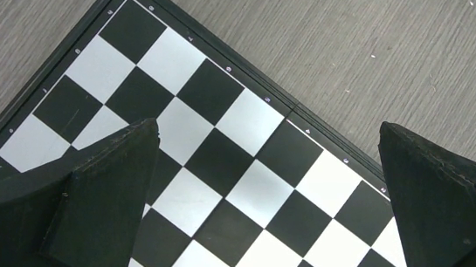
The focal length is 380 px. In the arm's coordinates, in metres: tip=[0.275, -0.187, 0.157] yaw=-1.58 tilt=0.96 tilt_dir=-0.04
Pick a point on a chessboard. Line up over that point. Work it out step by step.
Chessboard: pixel (267, 214)
Spot straight below the gripper: (261, 122)
Offset right in the picture ≈ 0.005 m
Offset up in the picture ≈ -0.065 m
Picture right, in the arm's axes = (cos(yaw), sin(yaw)) = (cos(-1.58), sin(-1.58)) = (-0.009, -1.000)
Picture up, in the arm's axes = (-sin(yaw), cos(yaw)) = (1.000, -0.009)
Move = offset right × picture right + offset up × picture up = 0.005 × (-0.009, -1.000) + (-0.065) × (1.000, -0.009) = (-0.065, -0.004) m
Target = tip + move = (0.275, -0.187) + (-0.065, -0.004) = (0.210, -0.191) m
Length of the move = √((-0.065)² + (-0.004)²) = 0.065 m
Lined up before the move (within 0.02 m)? 0.065 ≥ 0.02, so no
